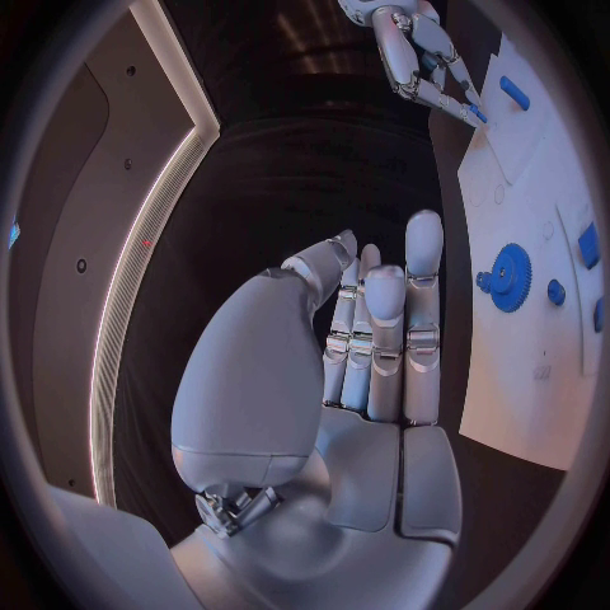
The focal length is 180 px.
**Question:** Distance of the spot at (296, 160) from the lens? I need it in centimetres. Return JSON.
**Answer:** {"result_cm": 82.3}

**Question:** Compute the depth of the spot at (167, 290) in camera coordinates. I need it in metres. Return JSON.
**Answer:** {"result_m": 0.778}

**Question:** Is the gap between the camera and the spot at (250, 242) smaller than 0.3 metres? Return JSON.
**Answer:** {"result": false}

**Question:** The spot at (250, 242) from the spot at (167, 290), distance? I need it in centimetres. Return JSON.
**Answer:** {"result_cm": 54.7}

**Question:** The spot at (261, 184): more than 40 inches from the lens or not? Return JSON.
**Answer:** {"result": false}

